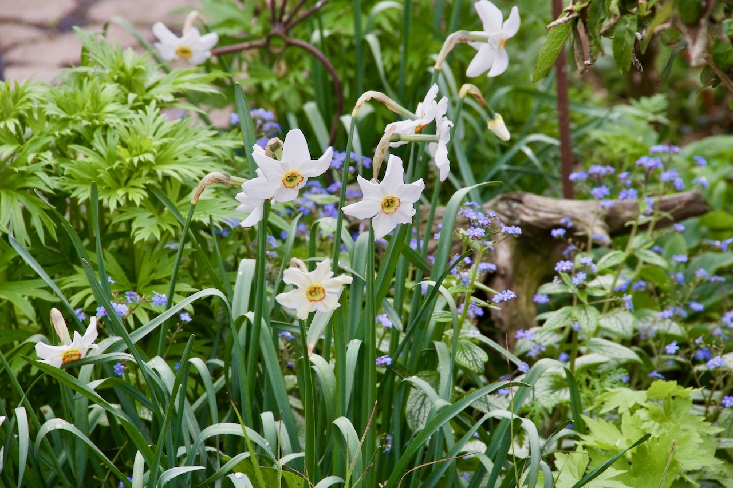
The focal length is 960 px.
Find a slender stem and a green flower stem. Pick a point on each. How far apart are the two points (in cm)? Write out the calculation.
Slender stem: pixel (307, 405), depth ≈ 69.0 cm
Green flower stem: pixel (257, 300), depth ≈ 70.6 cm
Difference across the image ≈ 8.4 cm
Depth difference = 70.6 - 69.0 = 1.6 cm
Total distance = √(difference across the image² + depth difference²) = √(8.4² + 1.6²) = 8.6 cm
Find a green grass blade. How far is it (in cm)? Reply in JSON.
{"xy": [84, 438], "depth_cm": 70.4}
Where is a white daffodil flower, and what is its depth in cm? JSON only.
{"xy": [286, 170], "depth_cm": 63.1}
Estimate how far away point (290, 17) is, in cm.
123.5
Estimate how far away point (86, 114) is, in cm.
87.6
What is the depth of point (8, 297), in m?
0.81
